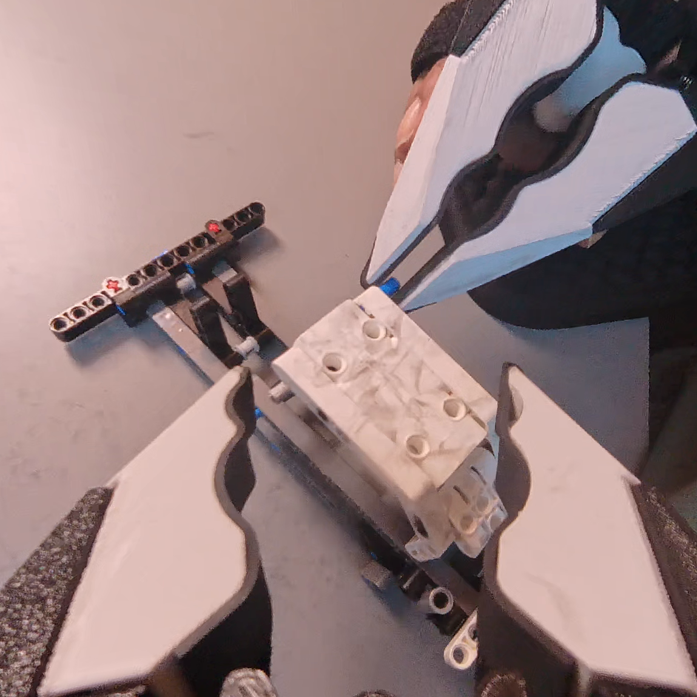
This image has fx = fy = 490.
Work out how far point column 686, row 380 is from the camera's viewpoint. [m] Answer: Approx. 0.266 meters
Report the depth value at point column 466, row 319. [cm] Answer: Approx. 25.7 centimeters
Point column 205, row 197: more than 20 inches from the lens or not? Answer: No
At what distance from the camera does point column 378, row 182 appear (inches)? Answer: Approx. 11.0 inches
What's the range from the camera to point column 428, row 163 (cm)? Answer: Approx. 14.4 centimeters
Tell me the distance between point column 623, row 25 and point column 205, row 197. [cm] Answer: Approx. 17.8 centimeters
